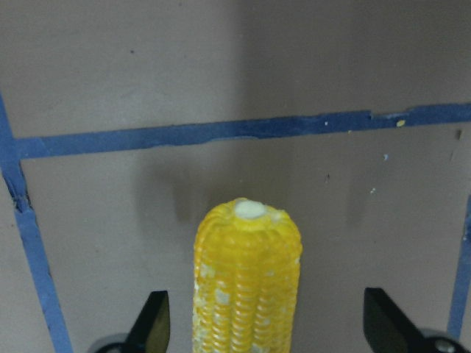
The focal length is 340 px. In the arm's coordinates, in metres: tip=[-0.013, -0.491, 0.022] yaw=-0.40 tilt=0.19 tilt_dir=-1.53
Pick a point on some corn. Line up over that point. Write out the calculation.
Corn: at (247, 244)
Going straight down, the gripper lands at: (263, 300)
Error right in the image ≈ -0.008 m
Error up in the image ≈ 0.035 m
Image right, in the arm's axes = (cos(yaw), sin(yaw)) = (cos(-0.40), sin(-0.40)) = (0.921, -0.389)
Image up, in the arm's axes = (-sin(yaw), cos(yaw)) = (0.389, 0.921)
Move = error right · image right + error up · image up = -0.008 · (0.921, -0.389) + 0.035 · (0.389, 0.921) = (0.006, 0.035) m
Goal = tip + move = (-0.013, -0.491) + (0.006, 0.035) = (-0.007, -0.456) m
Length of the move = √(0.006² + 0.035²) = 0.036 m
Lined up before the move (within 0.02 m)? 0.036 ≥ 0.02, so no
